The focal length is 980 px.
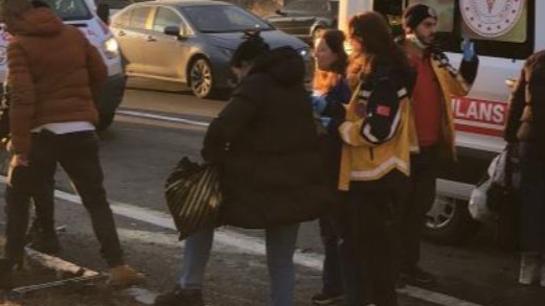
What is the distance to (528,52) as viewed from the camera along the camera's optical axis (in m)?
6.20

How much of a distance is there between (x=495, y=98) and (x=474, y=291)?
129cm

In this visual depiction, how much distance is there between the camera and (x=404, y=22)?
19.6ft

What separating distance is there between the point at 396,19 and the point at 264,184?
105 inches

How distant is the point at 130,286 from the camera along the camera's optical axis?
5723 millimetres

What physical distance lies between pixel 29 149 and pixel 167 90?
1097cm

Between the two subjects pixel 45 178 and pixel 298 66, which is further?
pixel 45 178

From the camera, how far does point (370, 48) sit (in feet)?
16.3

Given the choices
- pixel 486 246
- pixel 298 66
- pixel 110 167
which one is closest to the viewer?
pixel 298 66

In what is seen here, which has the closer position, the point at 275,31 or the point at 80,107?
the point at 80,107

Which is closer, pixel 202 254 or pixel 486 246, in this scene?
pixel 202 254

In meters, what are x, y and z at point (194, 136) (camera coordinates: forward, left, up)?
(11.23, 0.87, 0.20)

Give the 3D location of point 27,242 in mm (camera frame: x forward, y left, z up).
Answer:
(6414, 1517, -551)

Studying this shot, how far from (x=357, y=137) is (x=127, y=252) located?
2.35m

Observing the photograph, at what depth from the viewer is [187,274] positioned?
5.24 m

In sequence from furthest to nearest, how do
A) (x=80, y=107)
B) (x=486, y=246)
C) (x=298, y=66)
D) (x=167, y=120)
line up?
(x=167, y=120) → (x=486, y=246) → (x=80, y=107) → (x=298, y=66)

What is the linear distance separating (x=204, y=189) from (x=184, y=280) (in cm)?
66

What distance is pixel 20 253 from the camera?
5.67 meters

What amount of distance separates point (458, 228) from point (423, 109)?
1505 mm

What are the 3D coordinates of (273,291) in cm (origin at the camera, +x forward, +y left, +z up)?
(499, -1, -69)

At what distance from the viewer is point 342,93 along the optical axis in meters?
5.10

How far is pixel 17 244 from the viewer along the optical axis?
563cm

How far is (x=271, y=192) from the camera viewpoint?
15.5 feet
